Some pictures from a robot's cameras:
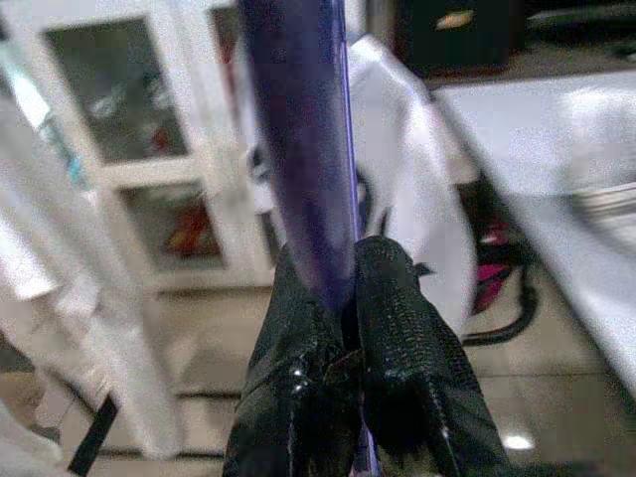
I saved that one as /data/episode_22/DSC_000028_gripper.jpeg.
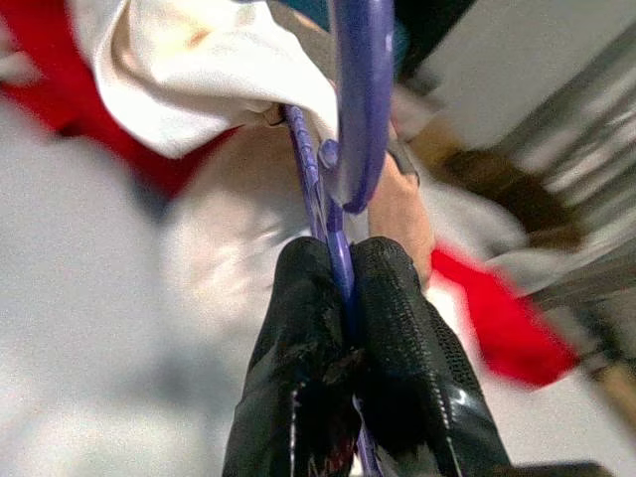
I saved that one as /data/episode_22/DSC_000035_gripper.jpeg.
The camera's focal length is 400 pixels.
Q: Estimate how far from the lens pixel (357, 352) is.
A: roughly 6.6 centimeters
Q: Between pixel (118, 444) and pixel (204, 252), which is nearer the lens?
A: pixel (118, 444)
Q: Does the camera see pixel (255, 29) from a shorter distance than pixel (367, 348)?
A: no
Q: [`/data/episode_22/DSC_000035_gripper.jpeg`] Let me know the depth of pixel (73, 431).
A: roughly 14.5 centimeters
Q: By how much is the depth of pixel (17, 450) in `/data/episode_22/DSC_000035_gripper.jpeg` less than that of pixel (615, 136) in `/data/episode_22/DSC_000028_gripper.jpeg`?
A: 9.2 centimeters
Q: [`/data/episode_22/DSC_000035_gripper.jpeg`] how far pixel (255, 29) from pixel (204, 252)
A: roughly 12.6 centimeters
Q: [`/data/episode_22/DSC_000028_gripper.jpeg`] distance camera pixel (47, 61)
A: roughly 90.3 centimeters
